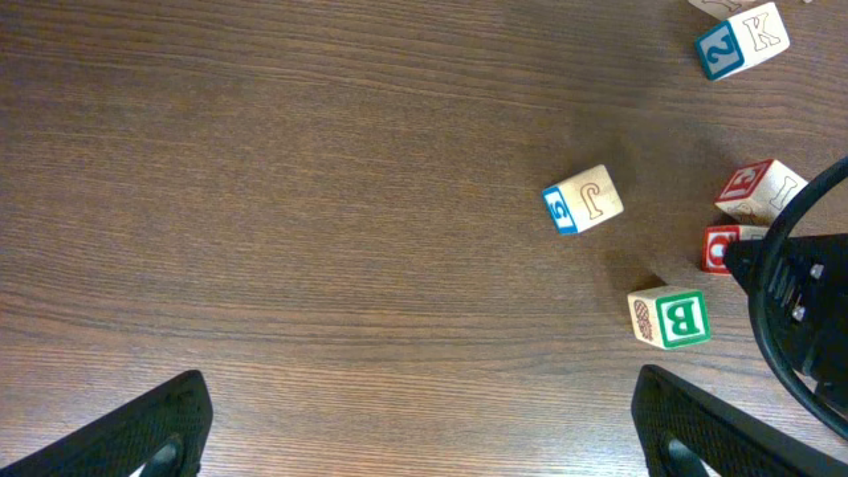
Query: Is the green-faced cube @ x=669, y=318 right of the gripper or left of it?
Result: Right
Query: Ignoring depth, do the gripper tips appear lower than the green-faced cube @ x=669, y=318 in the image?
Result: Yes
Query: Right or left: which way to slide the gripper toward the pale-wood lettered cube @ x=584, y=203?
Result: Right
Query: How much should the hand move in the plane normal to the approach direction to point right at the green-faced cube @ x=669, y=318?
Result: 141 mm to the right and 77 mm down
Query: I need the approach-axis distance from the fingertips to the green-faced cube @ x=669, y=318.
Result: 131 mm
